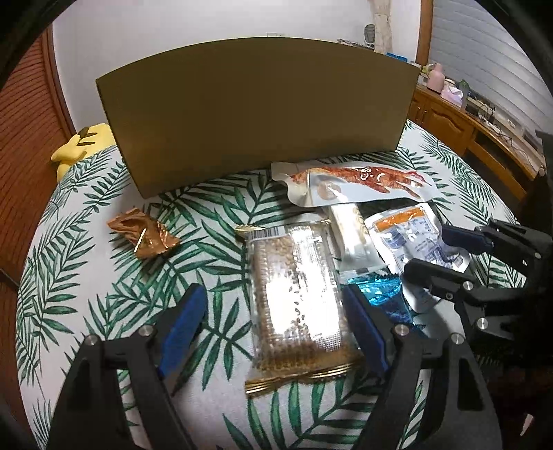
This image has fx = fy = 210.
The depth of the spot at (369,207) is 16.5 centimetres.
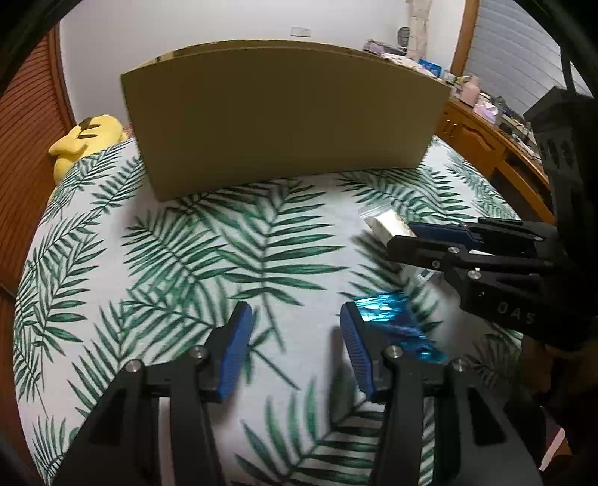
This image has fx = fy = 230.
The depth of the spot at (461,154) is 107.5 centimetres.
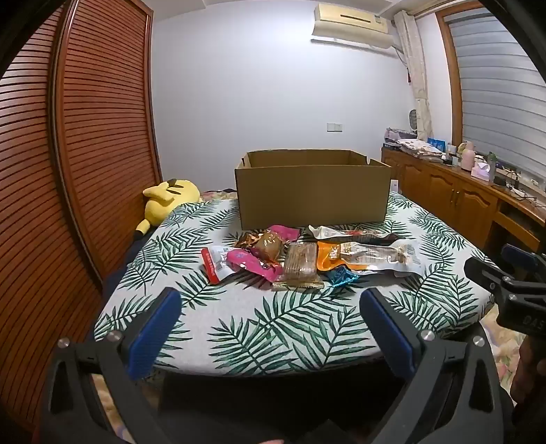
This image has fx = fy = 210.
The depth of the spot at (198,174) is 216.1 centimetres.
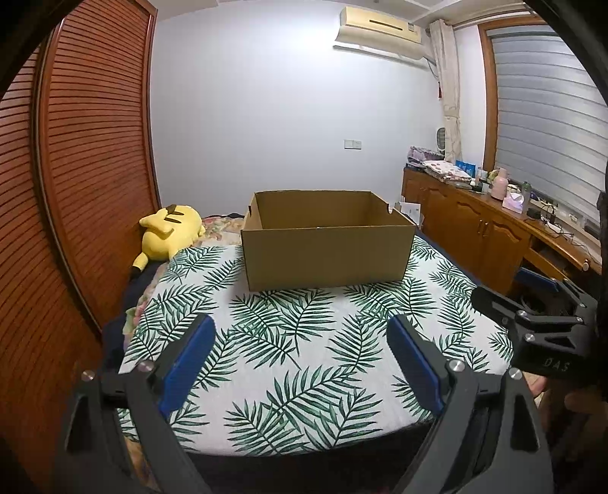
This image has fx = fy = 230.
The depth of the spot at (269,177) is 209.1 centimetres.
